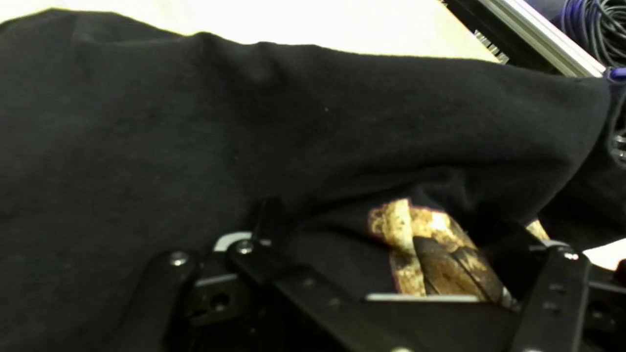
1. distance from camera to the point at <528, 317>? Reply in plain English.
The distance between the camera and the point at <528, 317> comes out to 7.9 cm.
2. For this image, determine the depth of the point at <225, 104>. Reply in plain English.
The distance between the camera and the point at <225, 104> comes out to 15.2 cm.
3. what is distance of the point at <239, 316> to the camera
Reply in plain English.
Looking through the camera, the point at <239, 316> is about 11.3 cm away.
4. Taking depth into account, what's the distance between the point at <290, 192> and the point at <528, 317>? Reply in plain English.
The Euclidean distance from the point at <290, 192> to the point at <528, 317> measures 9.5 cm.
5. How far are the point at <73, 116> and the point at <239, 316> from each other? Reply in plain English.
The distance of the point at <73, 116> from the point at <239, 316> is about 10.2 cm.
6. In this photo, does the point at <290, 192> lie less than 10 cm from the point the shot was taken from? Yes or no?
no
7. Which one is more in the foreground, the point at <510, 197> or the point at <284, 40>? Reply in plain English.
When the point at <510, 197> and the point at <284, 40> are compared by distance to the camera, the closer is the point at <510, 197>.
